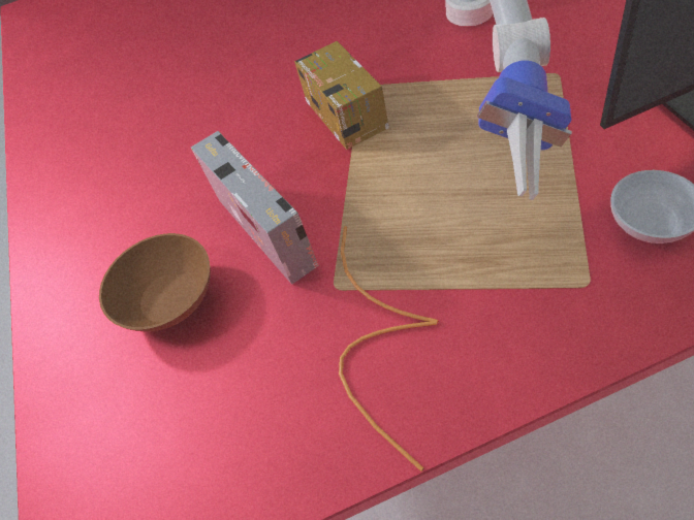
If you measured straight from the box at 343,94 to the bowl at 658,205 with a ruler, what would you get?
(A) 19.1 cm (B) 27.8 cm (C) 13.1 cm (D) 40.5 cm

(D) 40.5 cm

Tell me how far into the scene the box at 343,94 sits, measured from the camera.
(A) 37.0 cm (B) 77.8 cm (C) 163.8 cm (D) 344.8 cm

(B) 77.8 cm

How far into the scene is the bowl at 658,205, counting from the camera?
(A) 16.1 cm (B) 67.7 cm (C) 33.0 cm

(B) 67.7 cm

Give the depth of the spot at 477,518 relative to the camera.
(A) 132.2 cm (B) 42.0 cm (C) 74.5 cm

(A) 132.2 cm

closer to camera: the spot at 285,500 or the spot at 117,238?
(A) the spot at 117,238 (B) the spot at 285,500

(B) the spot at 285,500

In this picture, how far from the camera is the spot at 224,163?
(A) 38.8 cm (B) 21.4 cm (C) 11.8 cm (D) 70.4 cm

(D) 70.4 cm

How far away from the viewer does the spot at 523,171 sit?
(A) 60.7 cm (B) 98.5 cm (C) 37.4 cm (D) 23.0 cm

(A) 60.7 cm

